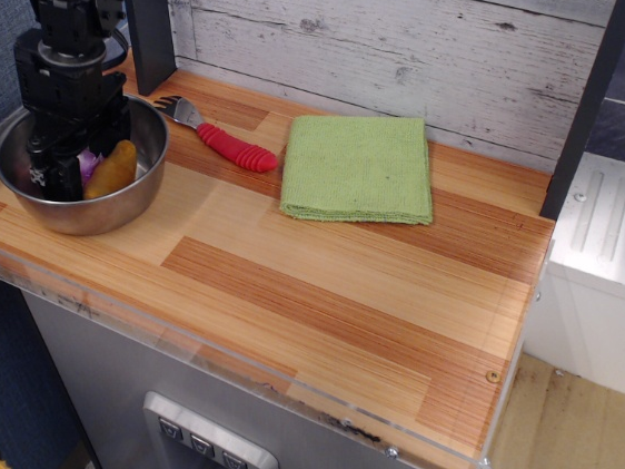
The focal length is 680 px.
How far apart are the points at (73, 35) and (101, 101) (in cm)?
5.9
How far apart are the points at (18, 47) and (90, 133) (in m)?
0.07
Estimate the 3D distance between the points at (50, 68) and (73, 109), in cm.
2.9
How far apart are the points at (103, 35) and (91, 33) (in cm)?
0.7
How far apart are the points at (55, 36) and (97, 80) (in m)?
0.04
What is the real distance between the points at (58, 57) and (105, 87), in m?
0.06
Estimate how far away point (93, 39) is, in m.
0.41
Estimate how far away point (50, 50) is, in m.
0.41
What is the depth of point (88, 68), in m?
0.42
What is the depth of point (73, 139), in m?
0.45
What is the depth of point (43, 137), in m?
0.42
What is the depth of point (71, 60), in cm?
40.2
